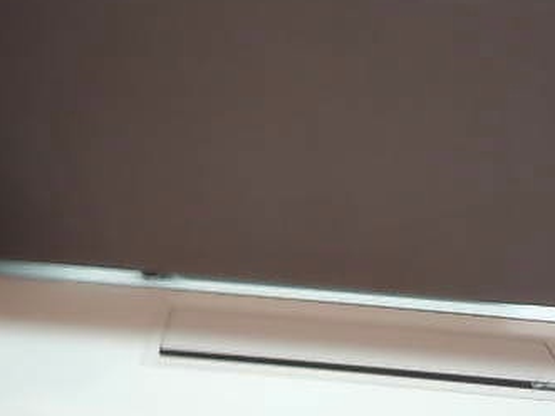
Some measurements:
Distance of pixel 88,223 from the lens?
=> It's roughly 768 mm from the lens.
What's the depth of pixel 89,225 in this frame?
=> 769 mm.
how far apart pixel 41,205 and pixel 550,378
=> I get 513 mm.
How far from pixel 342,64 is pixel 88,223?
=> That's roughly 301 mm.
